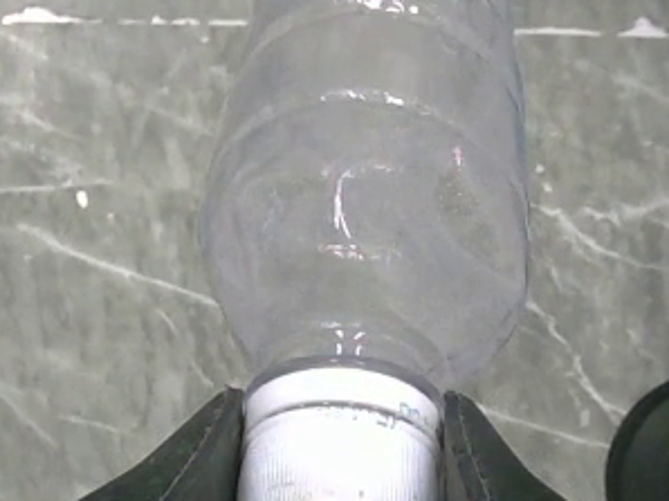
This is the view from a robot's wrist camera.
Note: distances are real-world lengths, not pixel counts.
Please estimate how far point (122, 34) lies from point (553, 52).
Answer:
roughly 213 mm
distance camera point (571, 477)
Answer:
roughly 454 mm
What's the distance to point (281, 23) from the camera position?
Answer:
roughly 176 mm
